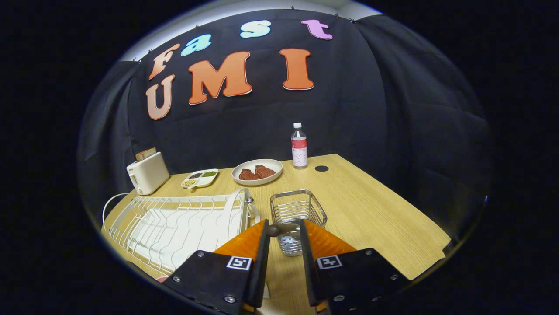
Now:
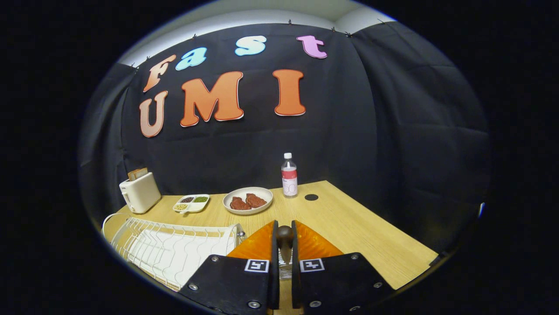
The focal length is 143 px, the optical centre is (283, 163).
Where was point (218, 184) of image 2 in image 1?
[227, 158]
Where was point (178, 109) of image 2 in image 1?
[186, 89]
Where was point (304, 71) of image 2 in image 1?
[310, 50]
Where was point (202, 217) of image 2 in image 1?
[210, 191]
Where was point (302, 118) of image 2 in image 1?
[311, 92]
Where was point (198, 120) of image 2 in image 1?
[206, 97]
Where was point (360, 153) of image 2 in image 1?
[370, 129]
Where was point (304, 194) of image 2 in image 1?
[314, 165]
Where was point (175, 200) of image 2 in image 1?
[183, 177]
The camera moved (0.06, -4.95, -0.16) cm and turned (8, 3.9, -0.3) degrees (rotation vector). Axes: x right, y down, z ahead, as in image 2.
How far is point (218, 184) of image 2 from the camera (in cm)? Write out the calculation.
In image 1: (227, 158)
Lens distortion: too large to triangulate
Depth ≈ 63.9 cm
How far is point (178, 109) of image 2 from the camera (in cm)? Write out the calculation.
In image 1: (186, 89)
Lens distortion: too large to triangulate
Depth ≈ 53.0 cm
